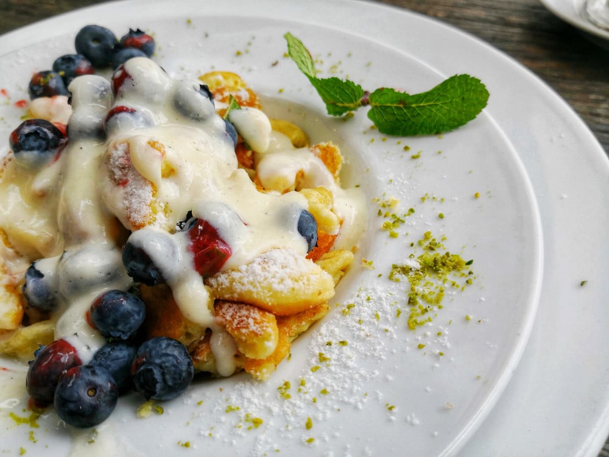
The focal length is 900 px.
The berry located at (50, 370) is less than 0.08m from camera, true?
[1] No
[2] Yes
[1] No
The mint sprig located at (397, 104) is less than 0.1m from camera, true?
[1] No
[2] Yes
[1] No
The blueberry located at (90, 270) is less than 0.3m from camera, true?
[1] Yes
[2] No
[1] Yes
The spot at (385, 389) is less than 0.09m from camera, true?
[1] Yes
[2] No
[2] No
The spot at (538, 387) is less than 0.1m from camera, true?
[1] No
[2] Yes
[1] No
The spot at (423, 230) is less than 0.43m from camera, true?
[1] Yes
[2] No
[1] Yes
